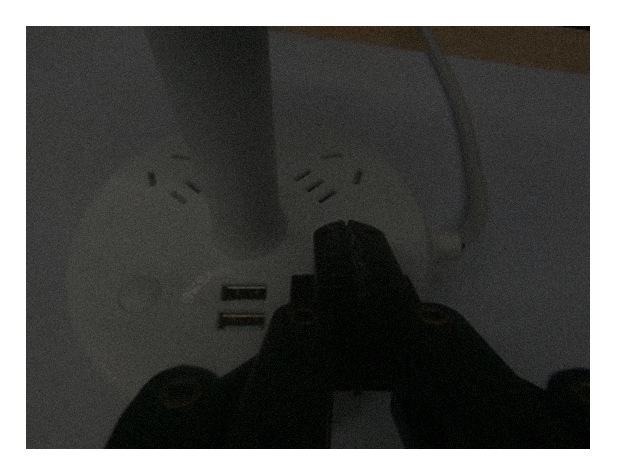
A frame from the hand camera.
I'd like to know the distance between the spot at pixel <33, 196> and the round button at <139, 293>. I'd say 10.0cm.
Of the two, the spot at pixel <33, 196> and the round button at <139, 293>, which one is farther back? The spot at pixel <33, 196> lies farther out.
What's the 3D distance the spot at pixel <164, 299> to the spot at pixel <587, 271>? They're about 15.8cm apart.
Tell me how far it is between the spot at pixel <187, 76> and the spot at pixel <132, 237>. ~6.8cm
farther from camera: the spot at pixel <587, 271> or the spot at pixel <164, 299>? The spot at pixel <587, 271>, I'd say.
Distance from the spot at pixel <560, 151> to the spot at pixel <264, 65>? Roughly 17.5cm in a straight line.
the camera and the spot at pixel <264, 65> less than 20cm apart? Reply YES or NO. YES
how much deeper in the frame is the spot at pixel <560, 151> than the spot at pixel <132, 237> Just about 6.5cm.
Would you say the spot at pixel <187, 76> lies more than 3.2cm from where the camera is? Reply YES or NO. YES
